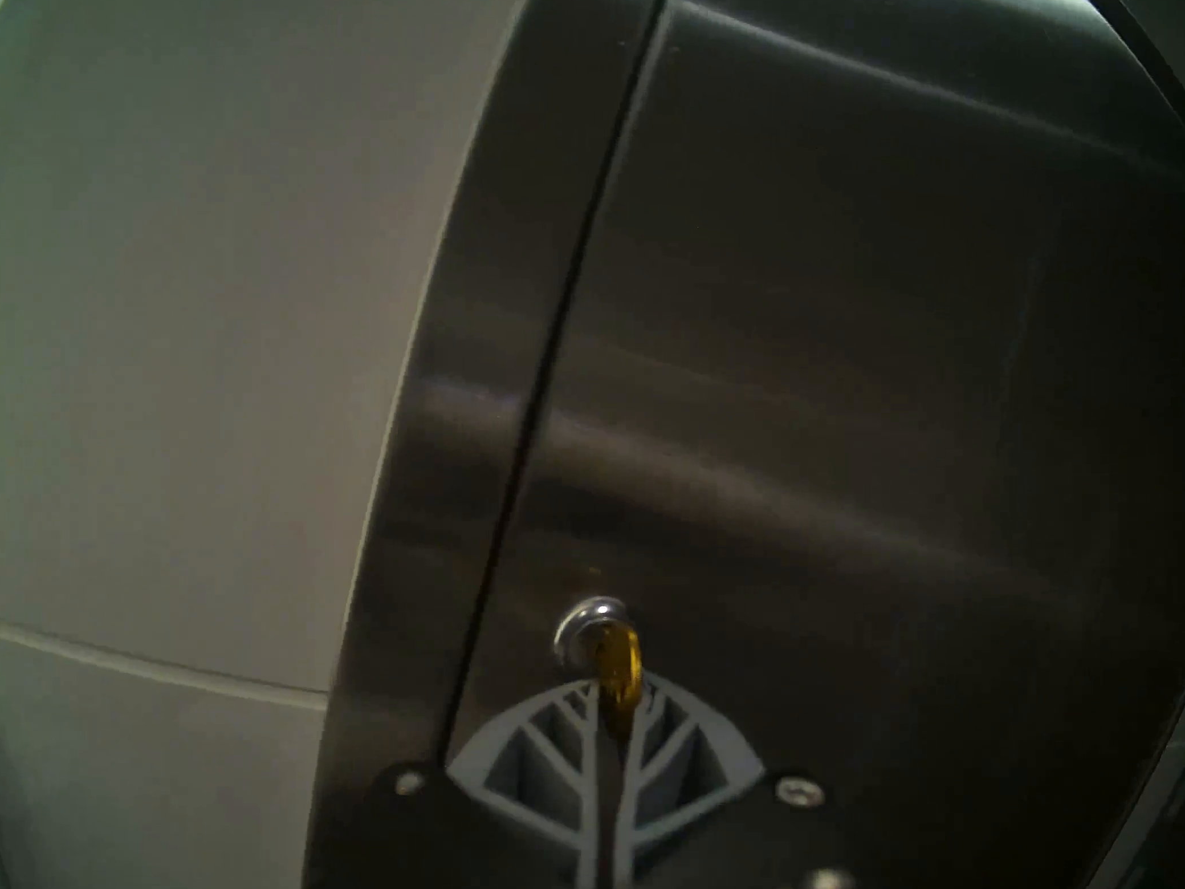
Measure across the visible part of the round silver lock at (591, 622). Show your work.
Real size ~ 1.8 cm
Edges: (557, 662), (614, 598)
Size in the image = sqrt((614 - 557)**2 + (662 - 598)**2) = 86 px
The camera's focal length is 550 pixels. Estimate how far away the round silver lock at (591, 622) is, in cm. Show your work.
Depth = focal length * real size / size in the image = 550 * 1.8 / 86 = 11.5 cm
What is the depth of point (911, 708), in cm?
15.7
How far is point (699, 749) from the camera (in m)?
0.089
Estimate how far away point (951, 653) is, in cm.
15.6
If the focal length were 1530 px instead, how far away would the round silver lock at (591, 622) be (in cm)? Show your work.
Depth = focal length * real size / size in the image = 1530 * 1.8 / 86 = 32.0 cm
